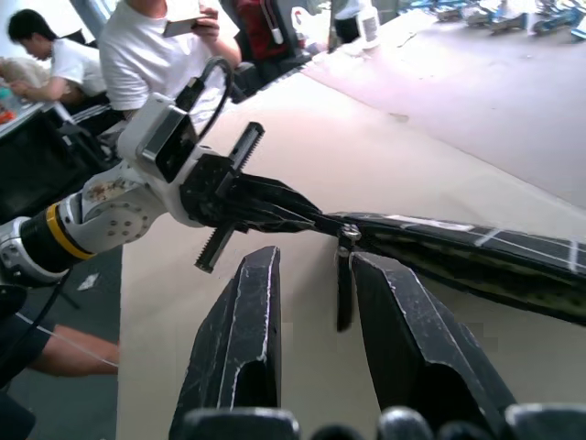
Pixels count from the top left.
Relative to the camera, point (x=119, y=355) sits at a depth of 13.1 inches.
Point (x=204, y=251) lies at roughly 10.2 inches from the camera.
Along the camera's viewing axis, point (x=244, y=265) is 3.2 inches out.
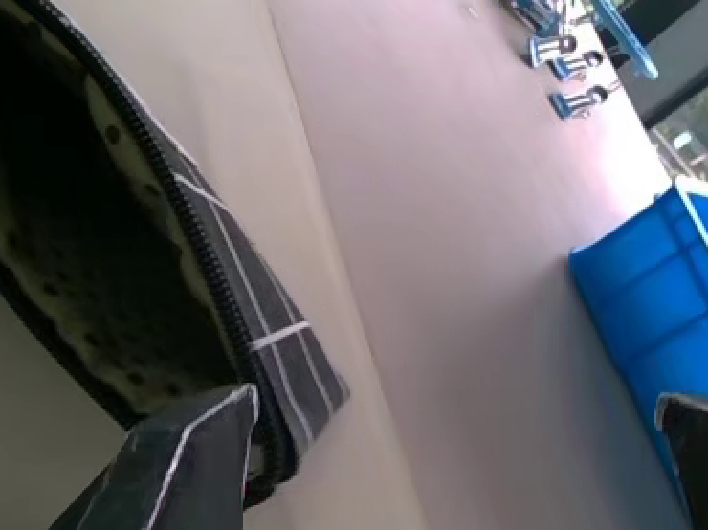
Relative to the camera, point (x=488, y=211) sits at a depth of 16.7 inches.
Point (x=414, y=488) lies at roughly 10.5 inches from the camera.
Along the camera's viewing axis, point (x=509, y=242) is 16.6 inches out.
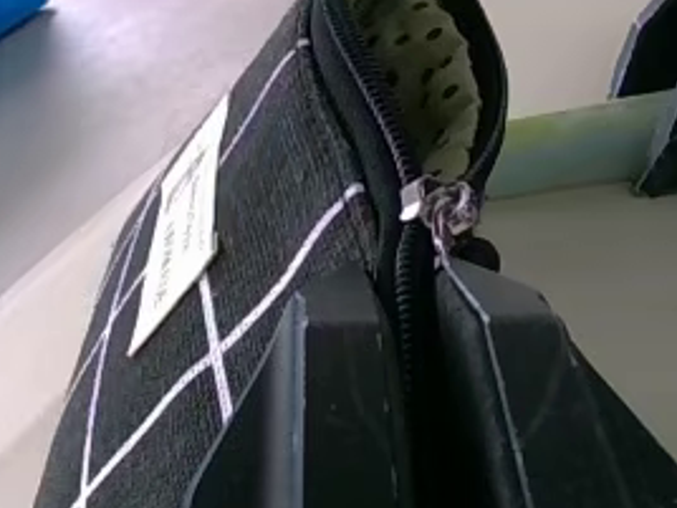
Relative to the camera, point (x=344, y=332) sits at a depth of 3.0 inches.
Point (x=354, y=458) lies at roughly 2.6 inches from the camera.
Along the camera's viewing axis, point (x=632, y=208) is 9.9 inches out.
